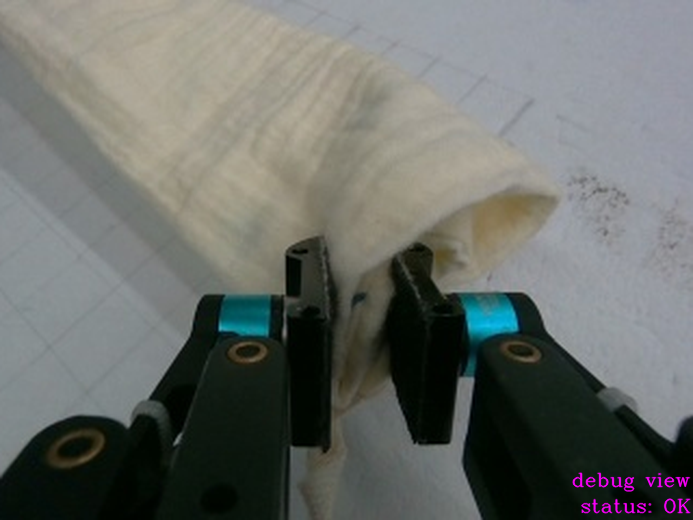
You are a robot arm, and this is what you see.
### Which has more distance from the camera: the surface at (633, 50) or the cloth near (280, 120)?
surface at (633, 50)

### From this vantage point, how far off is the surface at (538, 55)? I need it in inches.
7.2

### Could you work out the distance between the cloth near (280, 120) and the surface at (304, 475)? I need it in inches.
3.4

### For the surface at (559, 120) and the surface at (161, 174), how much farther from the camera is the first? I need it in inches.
1.6

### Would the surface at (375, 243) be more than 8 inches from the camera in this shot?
no

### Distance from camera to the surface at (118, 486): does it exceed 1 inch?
yes

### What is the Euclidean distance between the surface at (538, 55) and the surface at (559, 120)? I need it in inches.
1.4

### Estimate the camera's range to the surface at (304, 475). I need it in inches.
3.8

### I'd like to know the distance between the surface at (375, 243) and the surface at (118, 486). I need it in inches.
2.2

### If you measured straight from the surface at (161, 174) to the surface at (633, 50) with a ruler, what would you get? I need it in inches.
6.9

